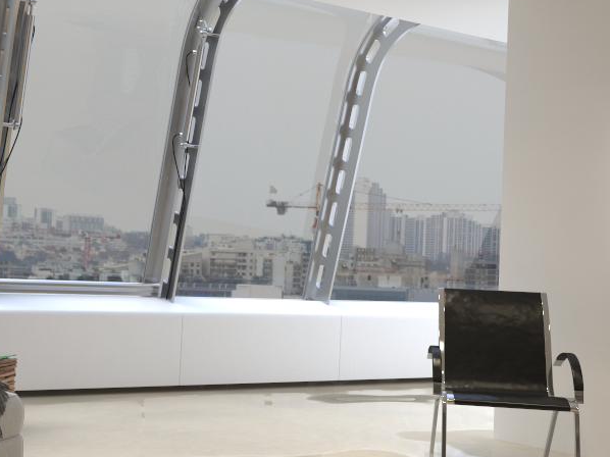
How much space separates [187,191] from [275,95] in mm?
1180

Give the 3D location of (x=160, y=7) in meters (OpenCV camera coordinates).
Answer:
(-1.10, -1.68, 6.85)

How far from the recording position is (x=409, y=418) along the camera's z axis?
6440 millimetres

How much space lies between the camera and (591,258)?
545 centimetres

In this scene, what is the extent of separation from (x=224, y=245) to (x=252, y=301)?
0.54m

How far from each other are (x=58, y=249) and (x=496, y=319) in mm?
3545

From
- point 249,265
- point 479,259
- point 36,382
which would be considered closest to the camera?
point 36,382

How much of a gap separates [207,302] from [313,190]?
144 centimetres

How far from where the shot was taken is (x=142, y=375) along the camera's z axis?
22.9 feet

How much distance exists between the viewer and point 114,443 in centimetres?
507

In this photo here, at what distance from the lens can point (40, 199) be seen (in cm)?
686

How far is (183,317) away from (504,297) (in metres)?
2.82

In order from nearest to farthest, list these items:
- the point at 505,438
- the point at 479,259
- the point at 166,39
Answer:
1. the point at 505,438
2. the point at 166,39
3. the point at 479,259

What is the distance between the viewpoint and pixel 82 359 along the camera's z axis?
6710mm

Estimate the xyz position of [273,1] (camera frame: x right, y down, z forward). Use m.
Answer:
(-0.25, -1.80, 7.16)

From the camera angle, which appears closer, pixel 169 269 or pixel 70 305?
pixel 70 305

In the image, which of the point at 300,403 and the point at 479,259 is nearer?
the point at 300,403

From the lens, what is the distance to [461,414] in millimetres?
6748

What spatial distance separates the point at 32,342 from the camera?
256 inches

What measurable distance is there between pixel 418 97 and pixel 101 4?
3.16m

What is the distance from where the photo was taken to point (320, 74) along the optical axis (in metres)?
7.83

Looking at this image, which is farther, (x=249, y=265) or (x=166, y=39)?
(x=249, y=265)

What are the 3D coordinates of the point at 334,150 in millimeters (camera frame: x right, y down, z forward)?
(258, -698, 8114)
